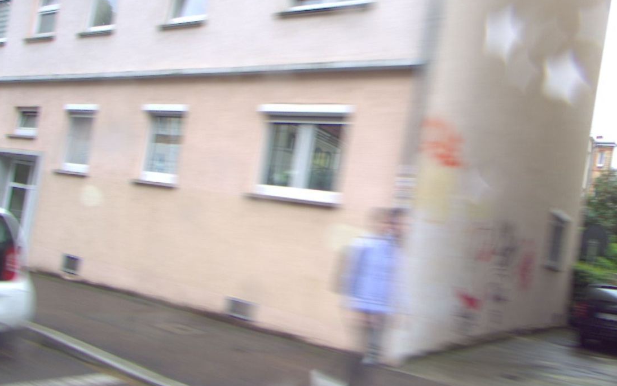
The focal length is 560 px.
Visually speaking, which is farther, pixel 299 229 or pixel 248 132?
pixel 248 132

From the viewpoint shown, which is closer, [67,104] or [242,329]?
[242,329]

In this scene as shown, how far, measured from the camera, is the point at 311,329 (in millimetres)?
7617

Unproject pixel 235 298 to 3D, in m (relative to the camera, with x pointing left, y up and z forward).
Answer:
(1.10, -1.54, 8.53)

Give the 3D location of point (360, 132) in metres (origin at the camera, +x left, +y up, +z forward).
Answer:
(-0.72, 0.78, 7.65)

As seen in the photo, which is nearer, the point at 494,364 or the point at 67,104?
the point at 494,364

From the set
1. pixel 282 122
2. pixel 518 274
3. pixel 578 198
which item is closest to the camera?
pixel 282 122

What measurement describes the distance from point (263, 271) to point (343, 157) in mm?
2064

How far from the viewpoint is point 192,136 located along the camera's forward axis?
9828 millimetres

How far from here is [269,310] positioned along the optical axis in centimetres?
814

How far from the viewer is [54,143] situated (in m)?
12.4

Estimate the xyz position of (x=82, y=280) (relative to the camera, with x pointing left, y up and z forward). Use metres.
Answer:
(4.22, -1.61, 10.99)

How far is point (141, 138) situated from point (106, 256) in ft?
7.19

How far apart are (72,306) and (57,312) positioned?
741mm

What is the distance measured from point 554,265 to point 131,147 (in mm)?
9927

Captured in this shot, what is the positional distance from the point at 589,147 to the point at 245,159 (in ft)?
34.2

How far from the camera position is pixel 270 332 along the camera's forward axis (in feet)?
26.4

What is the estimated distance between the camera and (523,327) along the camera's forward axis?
11.4 metres

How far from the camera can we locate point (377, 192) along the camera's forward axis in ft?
24.2

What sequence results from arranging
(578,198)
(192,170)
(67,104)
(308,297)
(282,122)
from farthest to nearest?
(578,198) > (67,104) > (192,170) > (282,122) > (308,297)

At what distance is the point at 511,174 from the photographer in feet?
32.4

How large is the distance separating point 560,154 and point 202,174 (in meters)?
8.09

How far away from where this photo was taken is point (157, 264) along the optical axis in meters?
9.82
